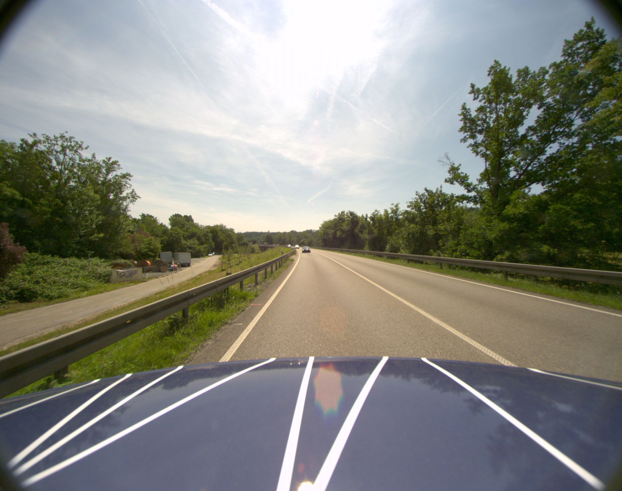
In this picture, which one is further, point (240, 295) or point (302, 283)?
point (302, 283)

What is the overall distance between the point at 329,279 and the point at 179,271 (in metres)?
39.8

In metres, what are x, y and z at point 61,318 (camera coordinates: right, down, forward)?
(-16.14, 4.52, 14.08)

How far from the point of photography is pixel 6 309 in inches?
634

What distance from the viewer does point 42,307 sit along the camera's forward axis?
1675cm

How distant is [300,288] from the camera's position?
8532 millimetres

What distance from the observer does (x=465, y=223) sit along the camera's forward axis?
52.8 ft

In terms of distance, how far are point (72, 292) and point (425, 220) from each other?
114ft

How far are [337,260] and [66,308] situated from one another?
885 inches

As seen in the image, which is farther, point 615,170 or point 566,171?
point 566,171

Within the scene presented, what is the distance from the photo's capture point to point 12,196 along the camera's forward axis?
808 inches

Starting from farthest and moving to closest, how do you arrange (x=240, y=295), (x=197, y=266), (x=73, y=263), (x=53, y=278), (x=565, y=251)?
1. (x=197, y=266)
2. (x=73, y=263)
3. (x=53, y=278)
4. (x=565, y=251)
5. (x=240, y=295)

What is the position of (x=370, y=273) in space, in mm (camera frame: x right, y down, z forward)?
(3249, 1428, 12198)

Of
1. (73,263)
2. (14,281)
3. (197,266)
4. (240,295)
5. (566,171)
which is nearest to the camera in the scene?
(240,295)

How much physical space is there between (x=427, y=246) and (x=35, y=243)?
44.8 m

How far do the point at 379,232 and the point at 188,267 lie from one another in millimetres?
42236

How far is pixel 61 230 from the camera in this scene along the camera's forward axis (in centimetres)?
2834

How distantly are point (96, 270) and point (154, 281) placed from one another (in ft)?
20.5

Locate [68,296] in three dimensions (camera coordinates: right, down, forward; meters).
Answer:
(-22.08, 4.44, 19.83)

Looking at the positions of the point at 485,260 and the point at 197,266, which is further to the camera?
the point at 197,266

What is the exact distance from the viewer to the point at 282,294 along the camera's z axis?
24.9 ft

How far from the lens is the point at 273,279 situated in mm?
11154

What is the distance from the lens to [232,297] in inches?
248
